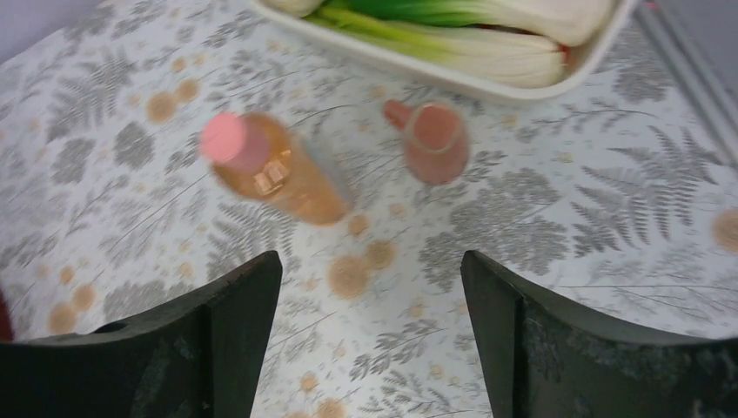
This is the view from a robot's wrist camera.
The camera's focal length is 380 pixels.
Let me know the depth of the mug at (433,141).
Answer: I'd say 12.1 in.
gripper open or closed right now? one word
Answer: Open
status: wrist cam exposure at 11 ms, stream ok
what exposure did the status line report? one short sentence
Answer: The wrist cam exposure was reported as 11 ms.
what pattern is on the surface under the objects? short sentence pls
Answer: It has a grey leaf and plant print with tan spots on a pale background.
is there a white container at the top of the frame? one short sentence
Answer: Yes, a white container is partly in view at the top.
